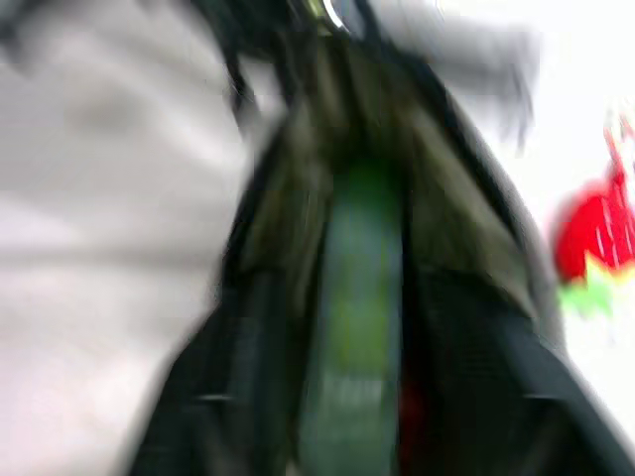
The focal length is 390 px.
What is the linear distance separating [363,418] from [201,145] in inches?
6.57

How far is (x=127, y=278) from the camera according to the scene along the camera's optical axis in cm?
17.5

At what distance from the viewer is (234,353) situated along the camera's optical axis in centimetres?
6.5

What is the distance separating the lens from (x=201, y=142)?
0.670 ft

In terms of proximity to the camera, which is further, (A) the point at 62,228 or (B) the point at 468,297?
(A) the point at 62,228

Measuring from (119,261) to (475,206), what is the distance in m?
0.15

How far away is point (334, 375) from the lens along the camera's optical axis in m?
0.08

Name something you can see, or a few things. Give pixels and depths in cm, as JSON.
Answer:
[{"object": "highlighter", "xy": [353, 328], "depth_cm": 8.4}]

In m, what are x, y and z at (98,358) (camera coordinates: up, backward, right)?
(-0.050, -0.162, -0.089)

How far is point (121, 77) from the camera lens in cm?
19.5

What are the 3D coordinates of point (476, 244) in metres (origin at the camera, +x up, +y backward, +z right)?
(-0.001, -0.085, 0.036)

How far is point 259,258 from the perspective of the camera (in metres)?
0.10

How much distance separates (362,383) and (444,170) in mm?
54

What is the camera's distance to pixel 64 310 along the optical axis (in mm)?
162

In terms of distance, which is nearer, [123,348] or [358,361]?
[358,361]

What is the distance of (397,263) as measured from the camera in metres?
0.09

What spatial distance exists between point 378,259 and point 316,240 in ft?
0.05
